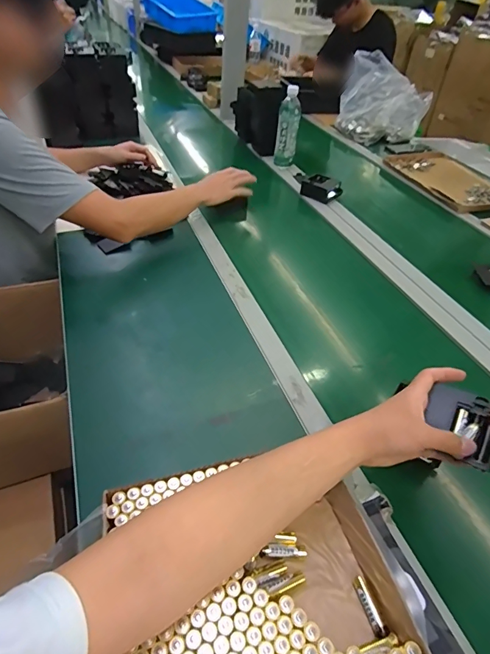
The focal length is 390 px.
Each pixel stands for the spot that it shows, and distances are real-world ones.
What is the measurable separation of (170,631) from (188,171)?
1335 millimetres

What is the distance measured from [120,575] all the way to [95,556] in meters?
0.024

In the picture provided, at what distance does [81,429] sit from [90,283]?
0.326 m

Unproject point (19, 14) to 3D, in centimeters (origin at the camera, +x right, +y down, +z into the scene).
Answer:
(-41.3, -57.2, 72.4)

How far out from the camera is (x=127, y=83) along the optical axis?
4.216 ft

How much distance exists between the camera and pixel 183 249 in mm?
876

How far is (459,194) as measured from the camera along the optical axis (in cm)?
128.0

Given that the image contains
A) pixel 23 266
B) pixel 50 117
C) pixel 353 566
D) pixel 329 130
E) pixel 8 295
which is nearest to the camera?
pixel 353 566

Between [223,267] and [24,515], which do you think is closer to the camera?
[24,515]

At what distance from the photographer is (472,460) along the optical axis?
1.426 ft

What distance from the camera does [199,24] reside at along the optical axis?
228.7 centimetres

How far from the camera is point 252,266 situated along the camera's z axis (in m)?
1.098

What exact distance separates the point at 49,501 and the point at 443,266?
1.360 m

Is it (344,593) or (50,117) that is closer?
(344,593)

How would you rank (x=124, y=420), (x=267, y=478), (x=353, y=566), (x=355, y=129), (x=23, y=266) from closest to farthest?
(x=267, y=478), (x=353, y=566), (x=124, y=420), (x=23, y=266), (x=355, y=129)

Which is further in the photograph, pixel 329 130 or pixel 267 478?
pixel 329 130

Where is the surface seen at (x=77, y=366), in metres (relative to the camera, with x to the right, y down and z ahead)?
(-0.257, 0.060, 0.604)

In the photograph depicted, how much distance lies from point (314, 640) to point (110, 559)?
187mm

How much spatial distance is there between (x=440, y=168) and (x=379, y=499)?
4.281ft

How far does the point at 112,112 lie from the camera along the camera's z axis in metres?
1.313

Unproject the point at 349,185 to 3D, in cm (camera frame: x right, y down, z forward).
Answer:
(45.7, -62.0, 172.7)

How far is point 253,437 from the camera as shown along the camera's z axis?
1.823 ft

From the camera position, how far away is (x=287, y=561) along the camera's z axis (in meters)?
0.413
